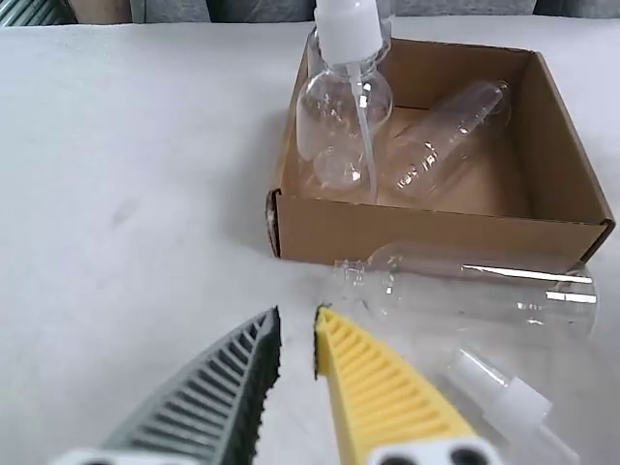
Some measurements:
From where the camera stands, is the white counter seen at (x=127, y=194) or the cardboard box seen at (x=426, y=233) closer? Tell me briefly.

The cardboard box, it seems.

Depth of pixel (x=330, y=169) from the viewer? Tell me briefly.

0.26 m, roughly.

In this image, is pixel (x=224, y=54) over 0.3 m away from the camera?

yes

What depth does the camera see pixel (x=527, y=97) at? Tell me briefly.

0.31 m from the camera.

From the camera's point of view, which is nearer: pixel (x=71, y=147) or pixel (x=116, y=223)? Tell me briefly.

I'd say pixel (x=116, y=223).

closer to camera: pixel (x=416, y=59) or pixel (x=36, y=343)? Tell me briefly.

It's pixel (x=36, y=343).

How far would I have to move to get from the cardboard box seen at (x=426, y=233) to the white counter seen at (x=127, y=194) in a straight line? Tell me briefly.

Just about 0.21 m.

